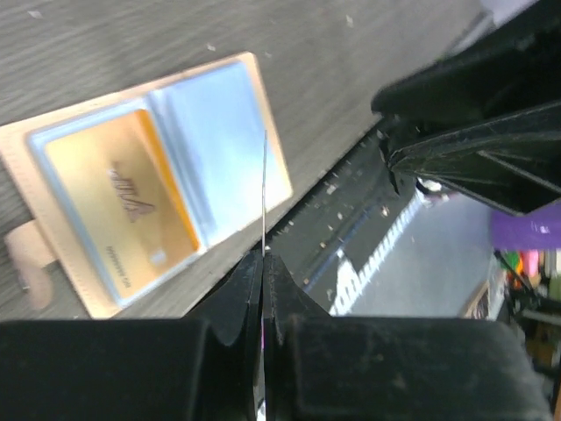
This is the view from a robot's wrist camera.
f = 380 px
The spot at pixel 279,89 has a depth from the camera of 27.2 cm.
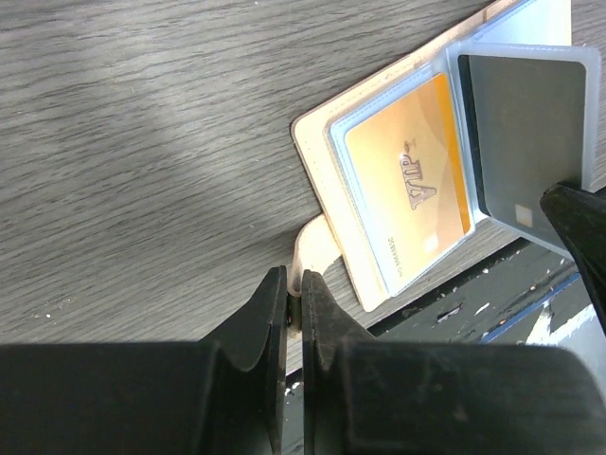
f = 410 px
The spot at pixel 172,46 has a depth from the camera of 12.0 cm.
